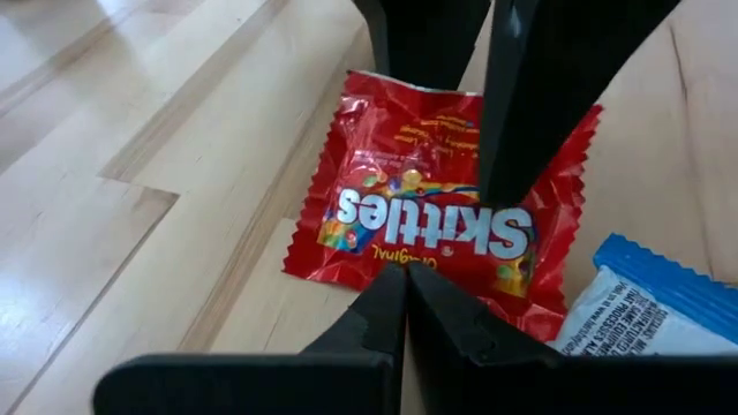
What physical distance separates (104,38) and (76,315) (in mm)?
186

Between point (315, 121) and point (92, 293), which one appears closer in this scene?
point (92, 293)

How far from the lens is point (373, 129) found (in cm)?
11.8

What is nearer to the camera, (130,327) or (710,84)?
(130,327)

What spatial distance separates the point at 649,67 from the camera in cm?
16.0

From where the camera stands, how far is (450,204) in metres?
0.107

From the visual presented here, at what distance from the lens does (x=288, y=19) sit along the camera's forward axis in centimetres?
21.6

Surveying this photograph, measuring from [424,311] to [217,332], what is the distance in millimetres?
64

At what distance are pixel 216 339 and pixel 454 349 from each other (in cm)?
7.4

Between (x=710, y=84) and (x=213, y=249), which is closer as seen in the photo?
(x=213, y=249)

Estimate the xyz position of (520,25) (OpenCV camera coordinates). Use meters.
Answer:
(0.030, -0.037, 0.075)

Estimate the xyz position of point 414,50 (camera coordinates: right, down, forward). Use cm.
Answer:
(1.5, -5.5, 12.8)

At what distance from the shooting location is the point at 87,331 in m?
0.112

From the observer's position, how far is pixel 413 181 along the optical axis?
11.1cm

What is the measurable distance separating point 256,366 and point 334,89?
0.504 feet

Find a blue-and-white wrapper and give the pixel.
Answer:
(646, 304)

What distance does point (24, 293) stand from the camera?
4.78 inches

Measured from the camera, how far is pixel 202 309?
0.112 metres
